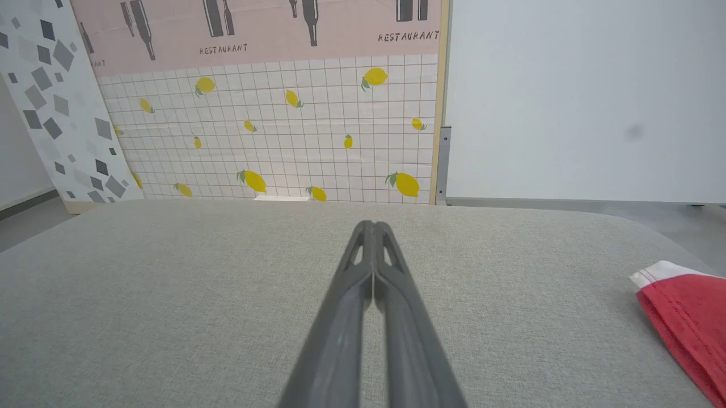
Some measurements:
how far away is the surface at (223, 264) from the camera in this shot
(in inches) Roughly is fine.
about 14 inches

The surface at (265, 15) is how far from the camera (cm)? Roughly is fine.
about 85 centimetres

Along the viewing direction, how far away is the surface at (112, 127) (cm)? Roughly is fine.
about 112 centimetres

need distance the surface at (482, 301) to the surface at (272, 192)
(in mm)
about 982 millimetres

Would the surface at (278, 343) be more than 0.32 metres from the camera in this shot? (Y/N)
N

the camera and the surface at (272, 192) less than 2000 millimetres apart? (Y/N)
Y

